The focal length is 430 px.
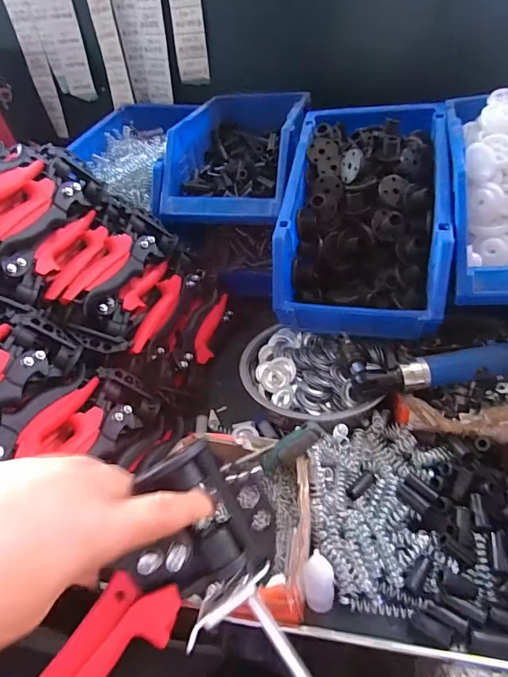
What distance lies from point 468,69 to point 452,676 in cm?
119.7

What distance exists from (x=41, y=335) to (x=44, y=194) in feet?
0.587

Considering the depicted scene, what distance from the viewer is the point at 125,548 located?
7.87 inches

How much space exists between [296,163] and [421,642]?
53.8 centimetres

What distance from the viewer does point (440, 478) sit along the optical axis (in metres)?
0.433

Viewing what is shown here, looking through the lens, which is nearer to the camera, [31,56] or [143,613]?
[143,613]

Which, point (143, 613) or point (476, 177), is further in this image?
point (476, 177)

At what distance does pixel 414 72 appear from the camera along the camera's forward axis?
1.101 metres

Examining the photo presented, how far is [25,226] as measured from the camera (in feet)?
1.667

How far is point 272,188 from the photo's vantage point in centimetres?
64.1

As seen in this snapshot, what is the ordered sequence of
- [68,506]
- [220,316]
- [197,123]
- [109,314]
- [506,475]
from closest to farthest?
[68,506] → [506,475] → [109,314] → [220,316] → [197,123]

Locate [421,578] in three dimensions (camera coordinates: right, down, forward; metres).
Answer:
(0.146, 0.210, 0.375)

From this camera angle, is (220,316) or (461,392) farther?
(220,316)

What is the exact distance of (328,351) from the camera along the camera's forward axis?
21.50 inches

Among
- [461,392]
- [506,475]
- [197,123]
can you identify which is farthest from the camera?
[197,123]

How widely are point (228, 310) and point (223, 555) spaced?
476 mm

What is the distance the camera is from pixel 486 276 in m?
0.461

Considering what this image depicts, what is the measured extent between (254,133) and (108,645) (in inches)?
31.25

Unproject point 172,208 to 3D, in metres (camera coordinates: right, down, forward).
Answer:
(-0.127, -0.201, 0.668)

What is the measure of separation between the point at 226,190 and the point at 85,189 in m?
0.208

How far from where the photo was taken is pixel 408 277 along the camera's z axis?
527mm

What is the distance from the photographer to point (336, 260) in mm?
560

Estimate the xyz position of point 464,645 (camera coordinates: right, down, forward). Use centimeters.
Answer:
(17.1, 25.0, 34.9)
